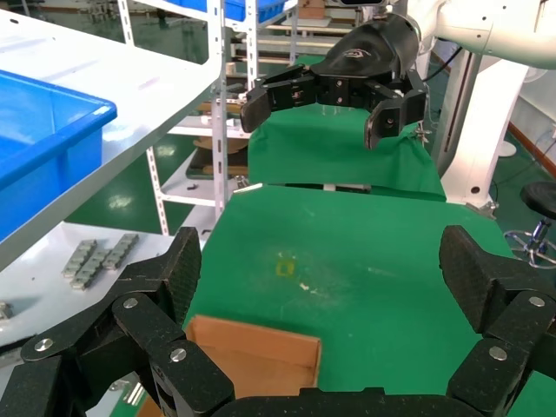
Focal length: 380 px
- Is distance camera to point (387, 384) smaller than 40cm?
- no
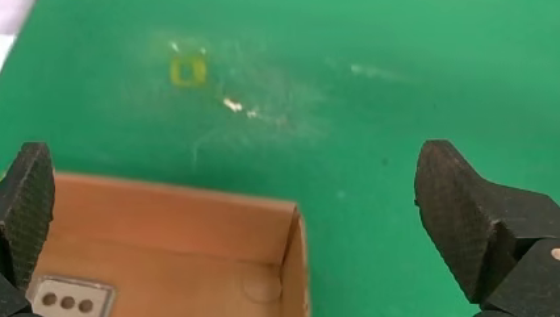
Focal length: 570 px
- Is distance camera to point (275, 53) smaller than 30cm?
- no
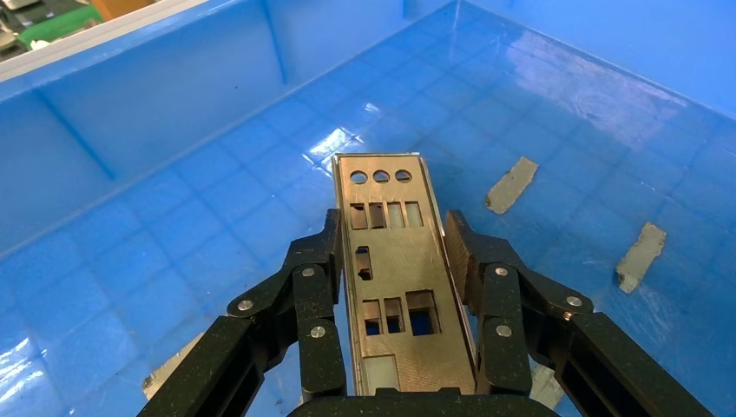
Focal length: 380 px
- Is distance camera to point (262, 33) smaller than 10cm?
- no
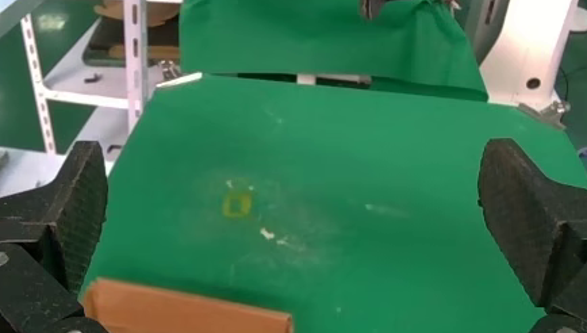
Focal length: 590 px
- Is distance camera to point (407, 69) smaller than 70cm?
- no
